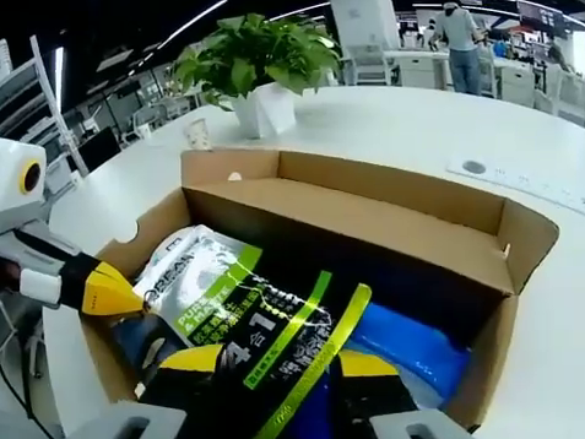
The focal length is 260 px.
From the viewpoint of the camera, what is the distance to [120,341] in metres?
0.148

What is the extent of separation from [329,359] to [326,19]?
20.255 feet

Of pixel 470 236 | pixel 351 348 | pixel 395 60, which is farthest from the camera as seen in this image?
pixel 395 60

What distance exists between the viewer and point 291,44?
456 millimetres

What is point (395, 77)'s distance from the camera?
2544 millimetres

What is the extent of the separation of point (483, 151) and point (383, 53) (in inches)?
115.92

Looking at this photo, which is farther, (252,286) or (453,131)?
(453,131)

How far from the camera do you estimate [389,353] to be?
4.33 inches

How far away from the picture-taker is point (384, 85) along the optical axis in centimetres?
263.7

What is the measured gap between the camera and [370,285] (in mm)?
142

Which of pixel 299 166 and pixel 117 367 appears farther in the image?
pixel 299 166

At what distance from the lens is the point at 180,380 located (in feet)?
0.225

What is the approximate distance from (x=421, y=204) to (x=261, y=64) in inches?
16.28

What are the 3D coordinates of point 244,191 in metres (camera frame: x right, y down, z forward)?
(-0.045, -0.026, 0.242)

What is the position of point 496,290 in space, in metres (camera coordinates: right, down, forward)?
(0.095, 0.031, 0.089)

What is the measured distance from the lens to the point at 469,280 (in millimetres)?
99

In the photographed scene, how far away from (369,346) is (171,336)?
11.7cm

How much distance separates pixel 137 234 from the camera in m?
0.224

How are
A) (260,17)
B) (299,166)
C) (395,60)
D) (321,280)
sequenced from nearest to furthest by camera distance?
(321,280)
(299,166)
(260,17)
(395,60)

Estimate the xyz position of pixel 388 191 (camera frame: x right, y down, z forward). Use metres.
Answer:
(0.105, -0.031, 0.271)

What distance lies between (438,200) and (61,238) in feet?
1.162

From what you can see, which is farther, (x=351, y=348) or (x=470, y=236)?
(x=470, y=236)
